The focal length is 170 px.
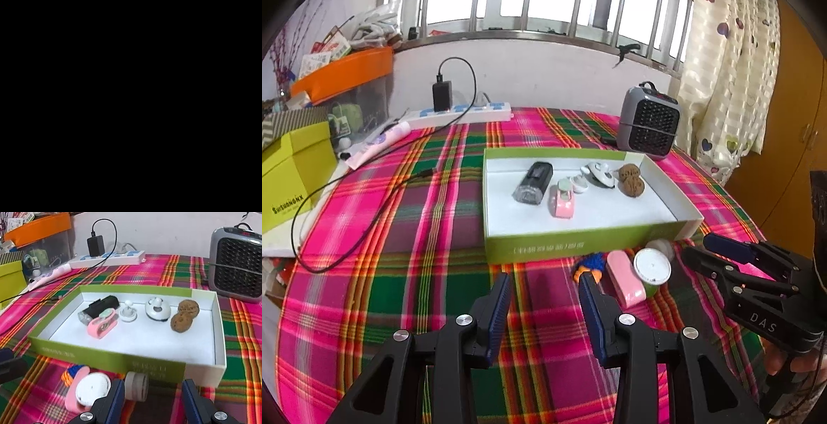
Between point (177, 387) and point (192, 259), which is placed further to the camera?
point (192, 259)

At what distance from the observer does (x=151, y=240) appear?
0.586 m

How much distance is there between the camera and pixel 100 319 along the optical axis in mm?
238

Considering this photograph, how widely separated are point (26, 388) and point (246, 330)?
31.3 cm

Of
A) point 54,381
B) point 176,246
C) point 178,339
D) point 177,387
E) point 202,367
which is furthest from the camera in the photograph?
point 176,246

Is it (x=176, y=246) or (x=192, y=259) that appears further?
(x=176, y=246)

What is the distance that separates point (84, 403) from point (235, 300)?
11.41 inches

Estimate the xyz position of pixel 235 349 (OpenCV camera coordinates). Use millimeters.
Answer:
(131, 36, 185)

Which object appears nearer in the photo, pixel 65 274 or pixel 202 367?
pixel 202 367

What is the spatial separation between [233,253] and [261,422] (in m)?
0.250

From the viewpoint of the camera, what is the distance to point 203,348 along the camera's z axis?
193mm

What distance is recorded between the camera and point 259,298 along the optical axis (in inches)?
9.55

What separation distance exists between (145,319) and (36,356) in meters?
0.172

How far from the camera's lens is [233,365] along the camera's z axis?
0.166 m

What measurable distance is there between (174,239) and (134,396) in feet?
1.863

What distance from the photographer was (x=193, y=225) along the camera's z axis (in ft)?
1.656

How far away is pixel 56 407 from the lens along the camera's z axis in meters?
0.154

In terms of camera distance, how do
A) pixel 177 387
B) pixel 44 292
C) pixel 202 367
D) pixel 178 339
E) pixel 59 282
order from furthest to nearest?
pixel 59 282
pixel 44 292
pixel 178 339
pixel 177 387
pixel 202 367

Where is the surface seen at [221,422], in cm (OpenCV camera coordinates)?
(4.1, 4.8, 6.1)

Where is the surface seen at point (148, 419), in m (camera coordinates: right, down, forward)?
(0.014, 0.091, 0.134)

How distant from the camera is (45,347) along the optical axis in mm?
201

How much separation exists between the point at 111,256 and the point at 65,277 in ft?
0.497

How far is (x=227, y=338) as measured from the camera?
7.95 inches
